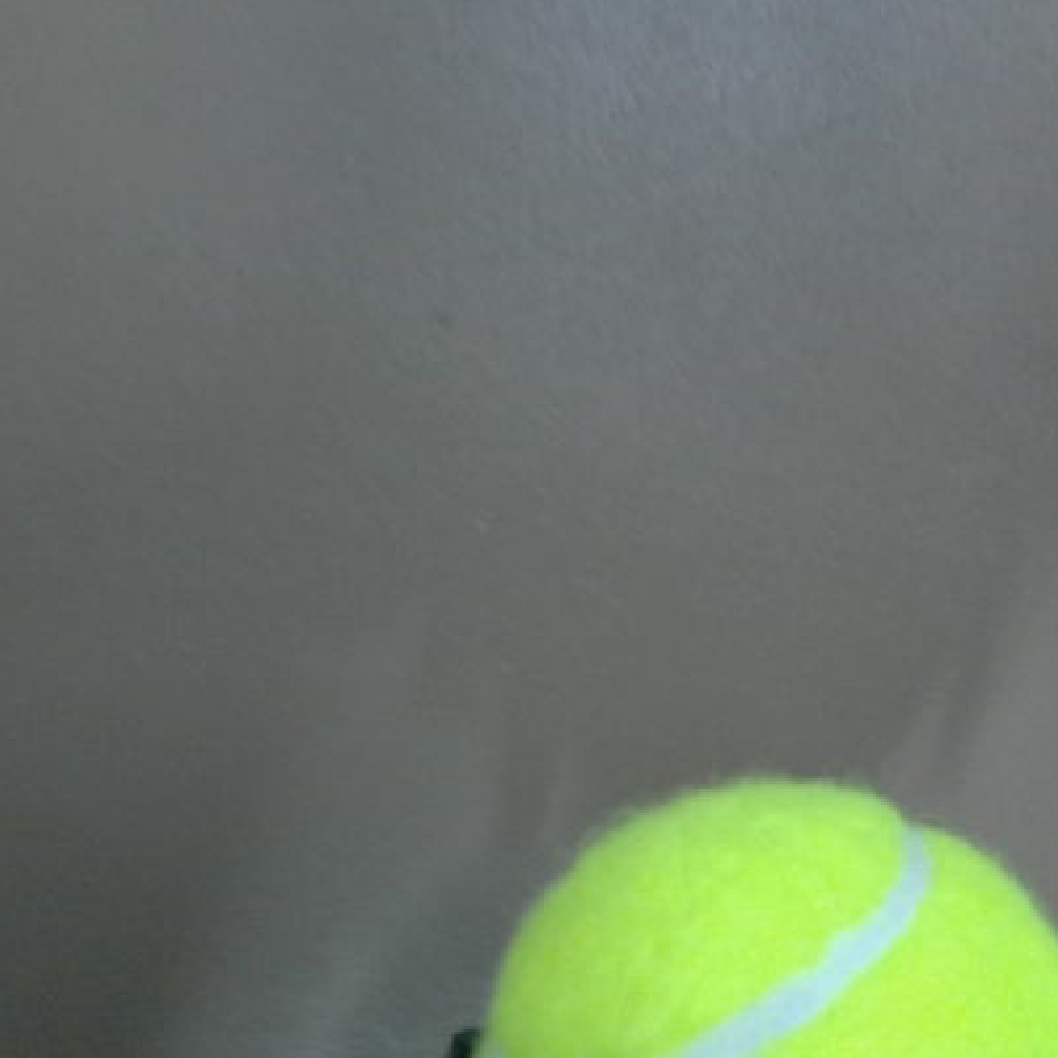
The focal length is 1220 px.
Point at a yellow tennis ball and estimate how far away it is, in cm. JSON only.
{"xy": [779, 919], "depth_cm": 11.0}
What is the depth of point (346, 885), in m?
0.179
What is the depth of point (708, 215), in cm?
18.6
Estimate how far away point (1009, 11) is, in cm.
19.4
